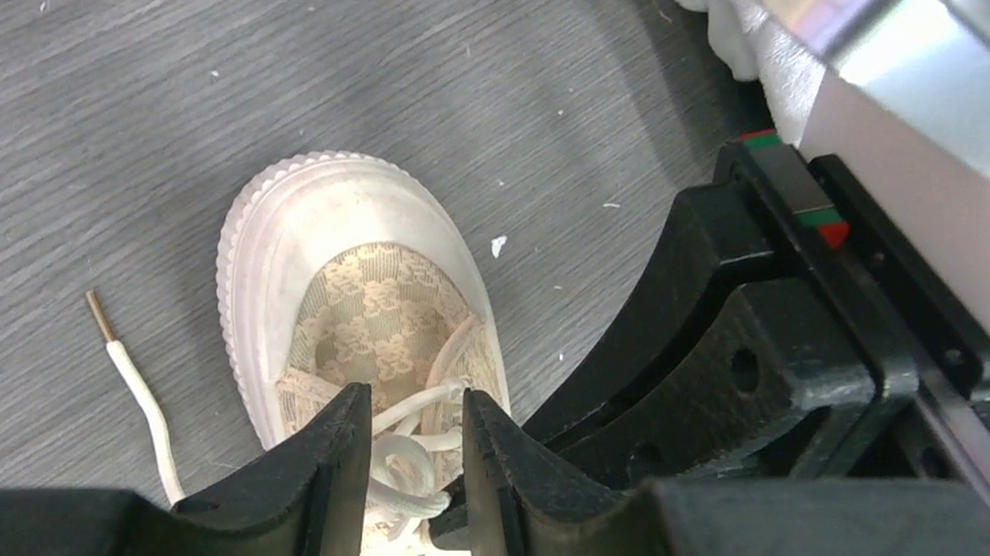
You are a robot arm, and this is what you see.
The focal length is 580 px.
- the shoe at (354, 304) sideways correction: 2 centimeters left
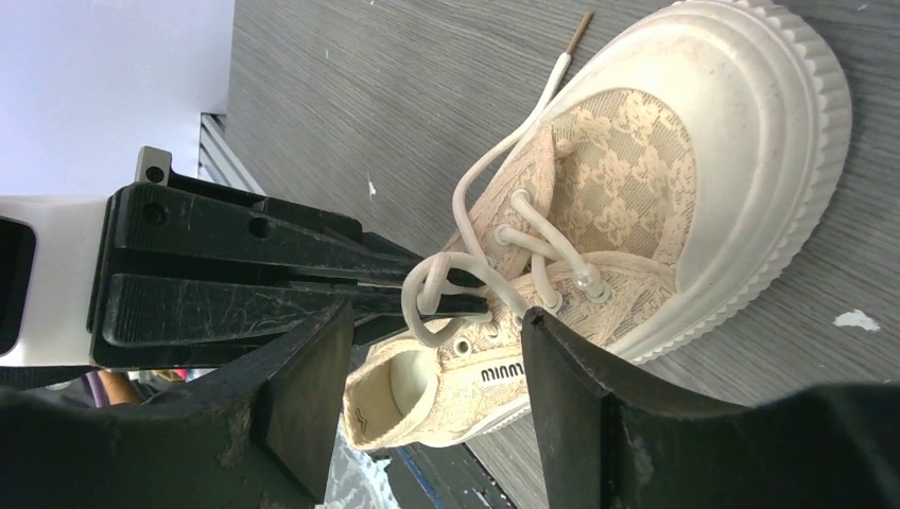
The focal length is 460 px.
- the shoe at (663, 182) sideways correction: 7 centimeters right
